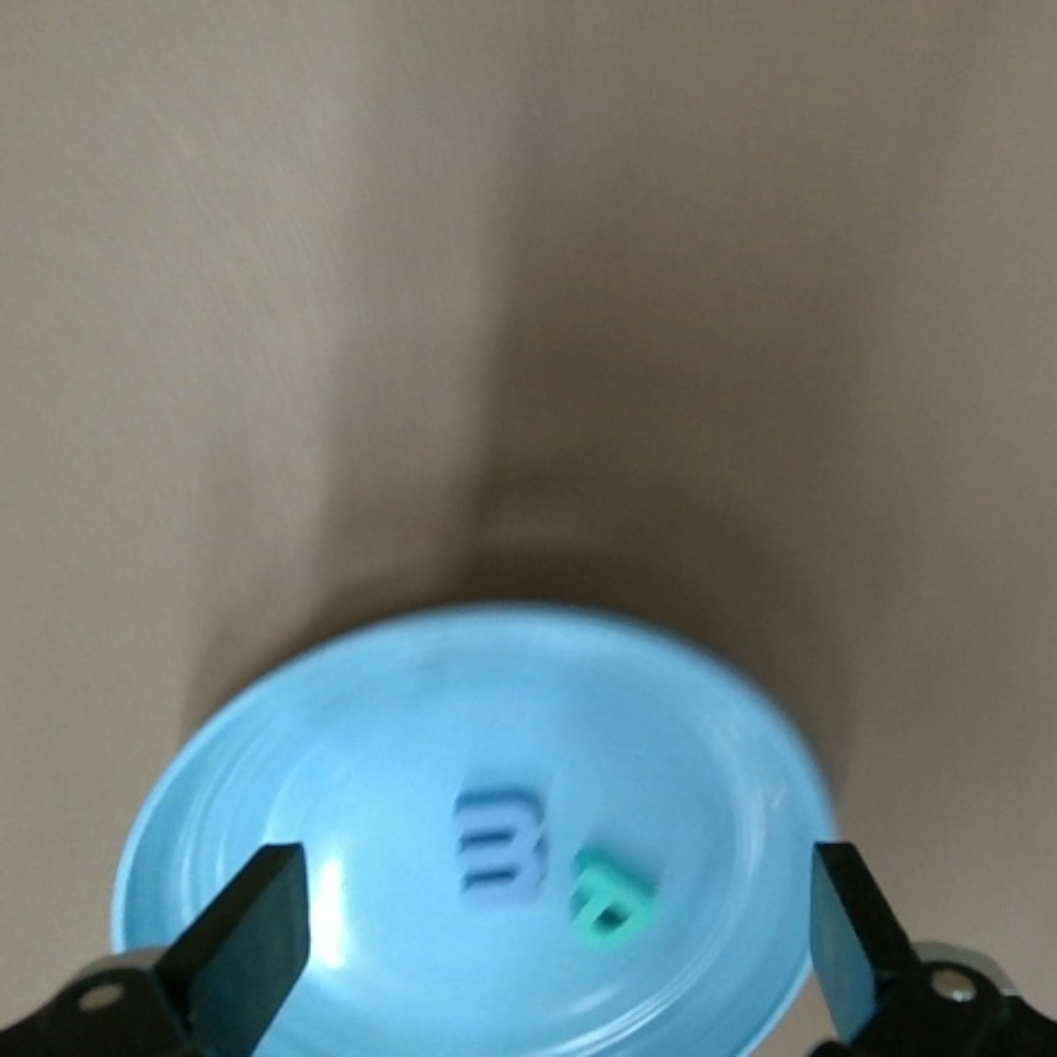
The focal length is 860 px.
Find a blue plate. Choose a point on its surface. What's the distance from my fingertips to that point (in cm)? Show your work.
Where the fingertips would meet: at (563, 860), depth ≈ 16.4 cm
Blue plate: at (558, 820), depth ≈ 25.1 cm
Forward = object depth - fingertip depth = 25.1 - 16.4 = 8.7 cm
Right of the fingertips ≈ -0.7 cm
Down from the fingertips ≈ 2.1 cm
Straight-line distance = sqrt(forward^2 + right^2 + down^2) = sqrt(8.7^2 + (-0.7)^2 + 2.1^2) = 9.0 cm
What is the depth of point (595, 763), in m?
0.246
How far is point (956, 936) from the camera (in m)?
0.298
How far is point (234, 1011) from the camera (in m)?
0.121
